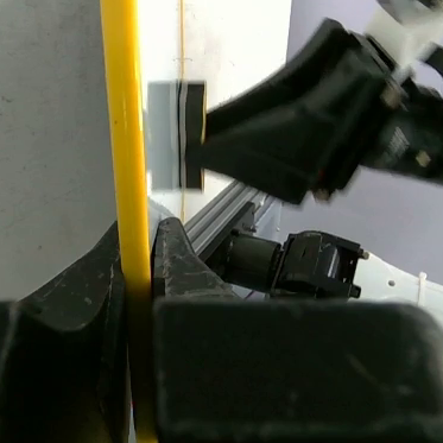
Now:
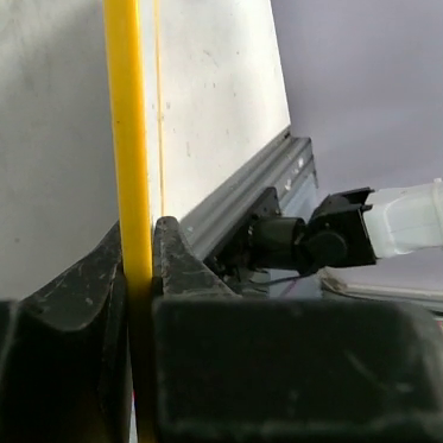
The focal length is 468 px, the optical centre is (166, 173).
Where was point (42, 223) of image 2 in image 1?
[64, 229]
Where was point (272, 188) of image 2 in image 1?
[251, 203]
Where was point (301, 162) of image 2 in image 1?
hidden
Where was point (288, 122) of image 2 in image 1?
hidden
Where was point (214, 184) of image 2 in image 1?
[210, 196]
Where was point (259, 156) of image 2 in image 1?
hidden
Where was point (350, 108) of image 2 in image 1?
hidden
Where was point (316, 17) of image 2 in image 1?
hidden
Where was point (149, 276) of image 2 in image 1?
on the gripper
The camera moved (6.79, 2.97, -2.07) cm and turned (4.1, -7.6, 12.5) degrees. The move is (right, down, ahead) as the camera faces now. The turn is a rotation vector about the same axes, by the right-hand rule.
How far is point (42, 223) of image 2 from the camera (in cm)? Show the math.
In image 1: (64, 229)
Lens distortion: small
Without the rotation = (64, 229) rotated by (-4.1, 7.6, -12.5) degrees = (144, 276)
Parallax in x = 144 - 42 = 102 px
Pixels from centre = 144 - 166 = -22 px
Depth = (focal length × move right - pixels from centre × move ahead) / parallax = (468 × 6.79 - (-22) × (-2.07)) / 102 = (3177.72 - 45.54) / 102 = 3132.18 / 102 = 30.7 cm
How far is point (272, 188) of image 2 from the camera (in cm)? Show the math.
In image 1: (251, 203)
Lens distortion: small
Without the rotation = (251, 203) rotated by (-4.1, 7.6, -12.5) degrees = (326, 211)
Parallax in x = 326 - 272 = 54 px
Pixels from centre = 326 - 166 = 160 px
Depth = (focal length × move right - pixels from centre × move ahead) / parallax = (468 × 6.79 - 160 × (-2.07)) / 54 = (3177.72 - (-331.2)) / 54 = 3508.92 / 54 = 65.0 cm
